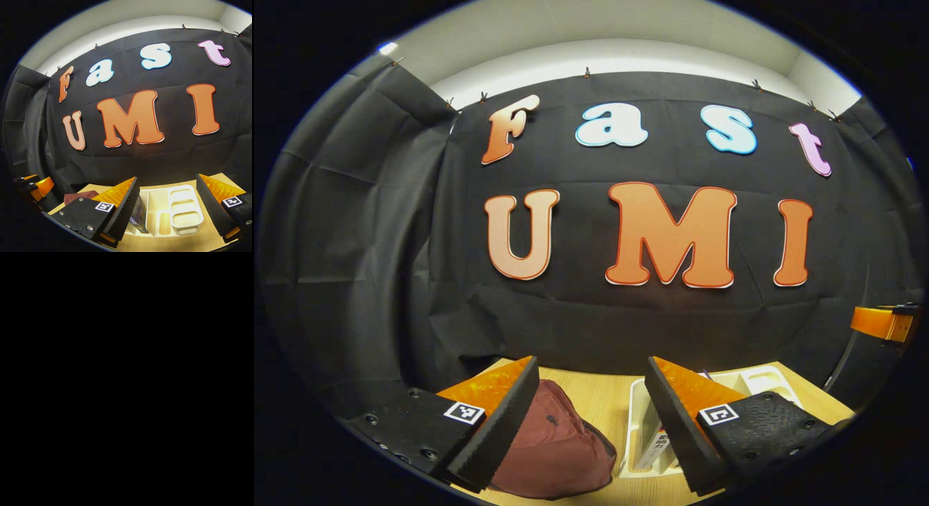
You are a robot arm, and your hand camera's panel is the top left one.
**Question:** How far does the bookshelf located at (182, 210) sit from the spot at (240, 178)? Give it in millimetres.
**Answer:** approximately 632 millimetres

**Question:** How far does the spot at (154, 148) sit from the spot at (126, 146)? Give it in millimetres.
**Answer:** approximately 162 millimetres

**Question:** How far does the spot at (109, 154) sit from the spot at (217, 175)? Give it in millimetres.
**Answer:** approximately 732 millimetres

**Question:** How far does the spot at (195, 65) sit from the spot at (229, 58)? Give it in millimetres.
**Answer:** approximately 273 millimetres

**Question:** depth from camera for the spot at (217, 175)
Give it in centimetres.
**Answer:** approximately 48.3 centimetres

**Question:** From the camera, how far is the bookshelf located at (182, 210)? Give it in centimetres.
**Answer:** approximately 22.8 centimetres

